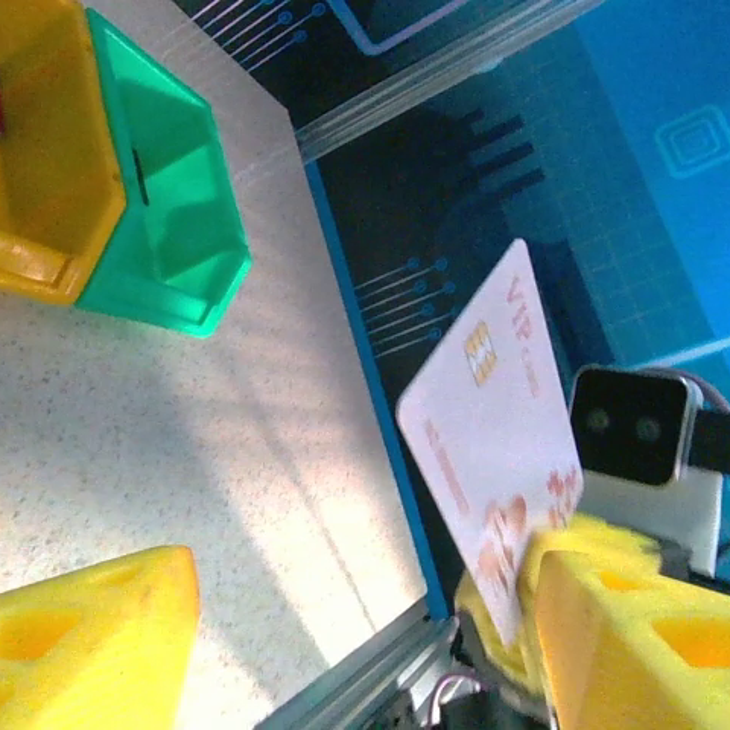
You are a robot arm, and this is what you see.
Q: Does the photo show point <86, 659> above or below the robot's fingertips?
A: below
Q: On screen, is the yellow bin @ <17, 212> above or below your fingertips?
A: above
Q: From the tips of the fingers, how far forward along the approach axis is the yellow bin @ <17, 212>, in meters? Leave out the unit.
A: 0.271
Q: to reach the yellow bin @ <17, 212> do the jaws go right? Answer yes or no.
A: no
